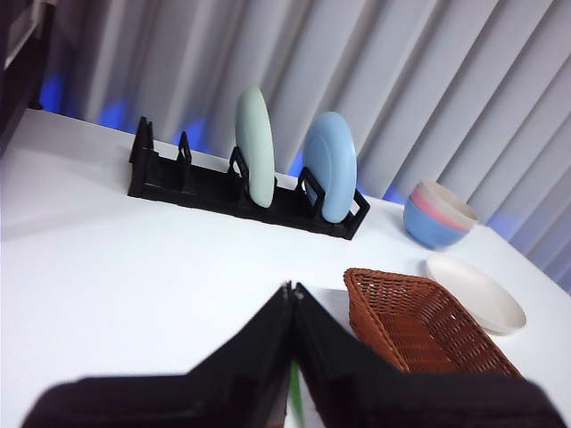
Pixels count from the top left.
lens-to-basket at (418, 325) distance:
57.4 cm
point (37, 86) distance to camera:
68.3 cm
depth reading for point (544, 155):
112.3 cm
shallower of point (320, 271) and point (226, 36):
point (320, 271)
point (454, 25) depth (from camera):
84.0 cm
